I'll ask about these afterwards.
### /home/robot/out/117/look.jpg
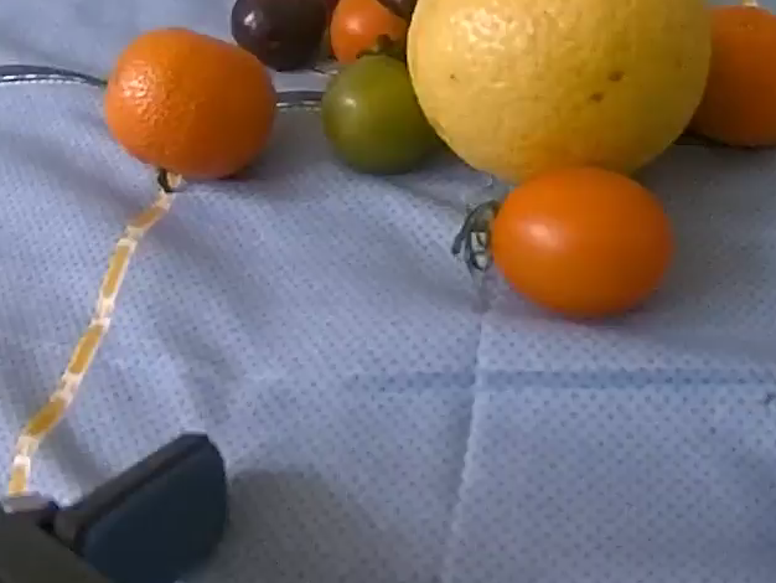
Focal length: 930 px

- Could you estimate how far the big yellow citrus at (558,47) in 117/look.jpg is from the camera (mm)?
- 173 mm
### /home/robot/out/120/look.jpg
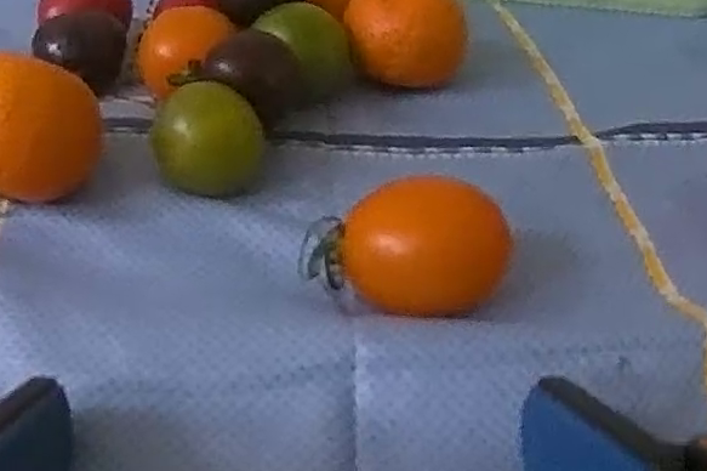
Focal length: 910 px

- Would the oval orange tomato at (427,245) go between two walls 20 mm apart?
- no
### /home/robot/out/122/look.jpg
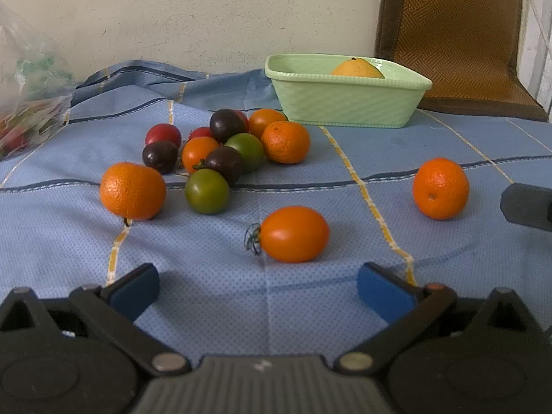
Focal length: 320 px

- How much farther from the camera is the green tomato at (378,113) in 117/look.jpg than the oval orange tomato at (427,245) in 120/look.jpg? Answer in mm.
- 29 mm
